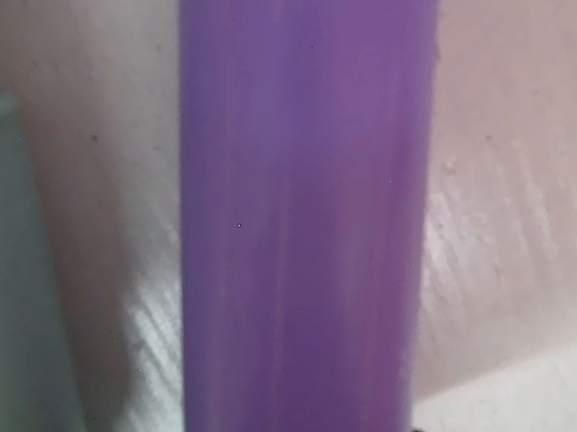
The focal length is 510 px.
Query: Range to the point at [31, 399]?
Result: 7.6 centimeters.
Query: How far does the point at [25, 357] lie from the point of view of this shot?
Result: 7.4 centimeters.
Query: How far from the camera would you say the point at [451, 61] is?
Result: 8.1 centimeters.
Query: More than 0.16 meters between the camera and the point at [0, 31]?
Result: No.
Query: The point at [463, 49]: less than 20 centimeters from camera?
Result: Yes.
